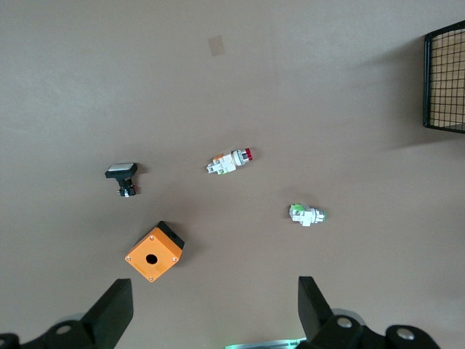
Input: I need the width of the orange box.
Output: 3.9 inches
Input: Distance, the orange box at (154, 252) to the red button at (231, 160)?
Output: 8.8 inches
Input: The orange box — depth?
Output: 20.6 inches
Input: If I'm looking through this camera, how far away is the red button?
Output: 19.7 inches
